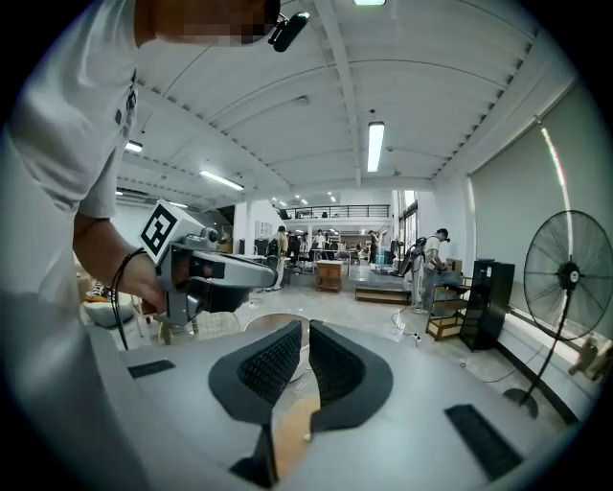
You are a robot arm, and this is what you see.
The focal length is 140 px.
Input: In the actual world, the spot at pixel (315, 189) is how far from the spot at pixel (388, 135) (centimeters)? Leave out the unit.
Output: 221.2
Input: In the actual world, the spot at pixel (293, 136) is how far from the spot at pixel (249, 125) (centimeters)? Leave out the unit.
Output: 73.0
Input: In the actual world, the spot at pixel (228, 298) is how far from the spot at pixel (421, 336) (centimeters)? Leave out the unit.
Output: 213.3
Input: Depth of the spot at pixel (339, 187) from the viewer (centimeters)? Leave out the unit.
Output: 354.5
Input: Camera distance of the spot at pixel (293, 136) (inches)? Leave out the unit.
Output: 80.7
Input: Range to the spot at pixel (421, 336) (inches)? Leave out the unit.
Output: 51.9
